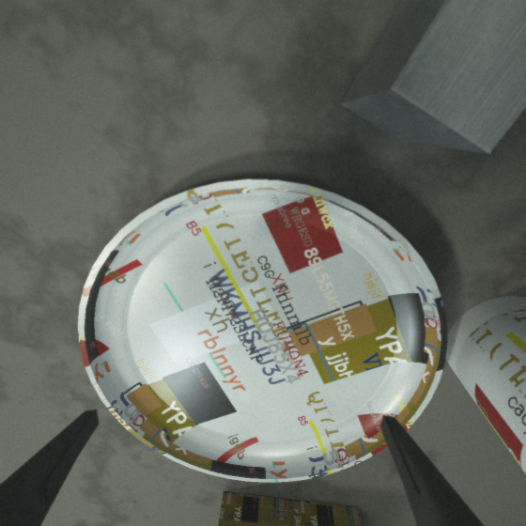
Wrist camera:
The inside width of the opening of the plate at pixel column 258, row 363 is 8.1 in.
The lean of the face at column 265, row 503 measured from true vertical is 0°.
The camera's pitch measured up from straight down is 23°.
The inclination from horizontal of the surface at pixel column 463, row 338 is 89°.
